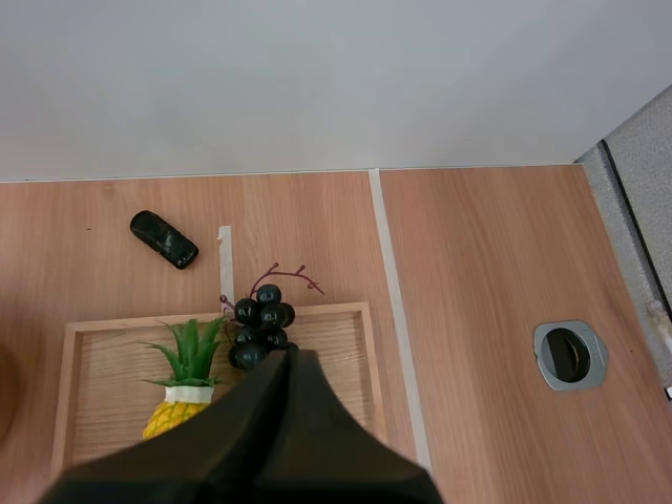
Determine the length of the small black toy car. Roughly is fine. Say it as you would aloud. three inches
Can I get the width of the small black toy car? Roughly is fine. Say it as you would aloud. one inch
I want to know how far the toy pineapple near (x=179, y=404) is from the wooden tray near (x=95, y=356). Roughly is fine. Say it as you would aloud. four inches
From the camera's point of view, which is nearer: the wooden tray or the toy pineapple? the toy pineapple
